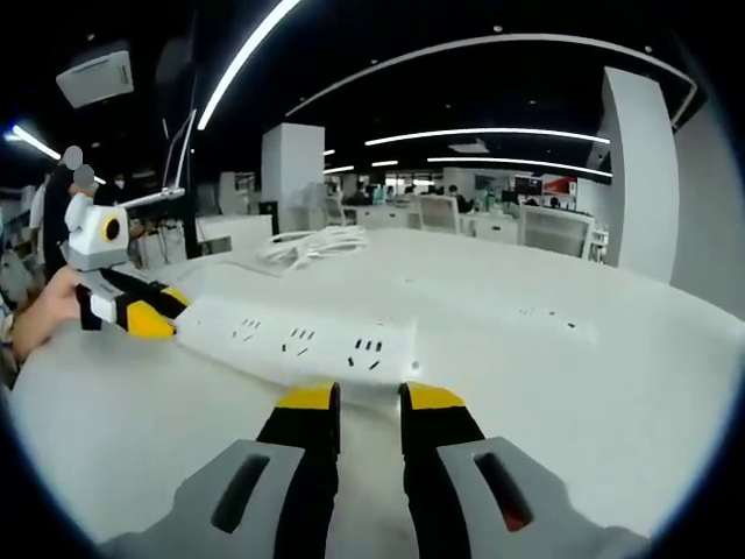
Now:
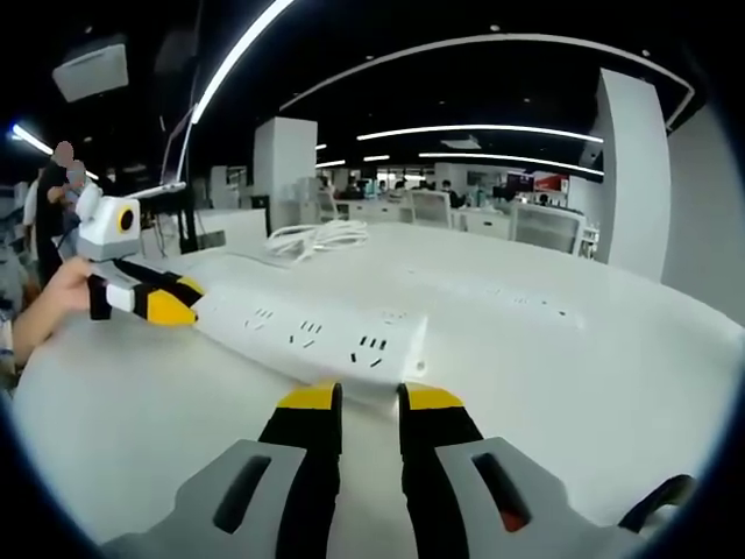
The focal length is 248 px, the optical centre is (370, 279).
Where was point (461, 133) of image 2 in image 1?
[468, 137]
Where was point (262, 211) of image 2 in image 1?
[268, 217]
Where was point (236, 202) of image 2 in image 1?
[245, 207]
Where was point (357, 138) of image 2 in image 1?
[365, 143]
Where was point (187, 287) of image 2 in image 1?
[172, 297]
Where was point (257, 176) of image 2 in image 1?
[265, 182]
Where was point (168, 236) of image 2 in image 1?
[173, 243]
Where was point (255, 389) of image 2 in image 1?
[222, 408]
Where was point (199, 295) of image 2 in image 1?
[184, 306]
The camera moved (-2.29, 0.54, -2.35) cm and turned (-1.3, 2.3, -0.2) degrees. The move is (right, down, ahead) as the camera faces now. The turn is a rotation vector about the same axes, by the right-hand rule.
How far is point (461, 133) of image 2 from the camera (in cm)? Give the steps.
Match in image 1: (468, 137)
Lens distortion: too large to triangulate
Estimated depth ≈ 425.2 cm
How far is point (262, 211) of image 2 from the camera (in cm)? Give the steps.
Match in image 1: (268, 217)
Lens distortion: too large to triangulate
Estimated depth ≈ 204.6 cm
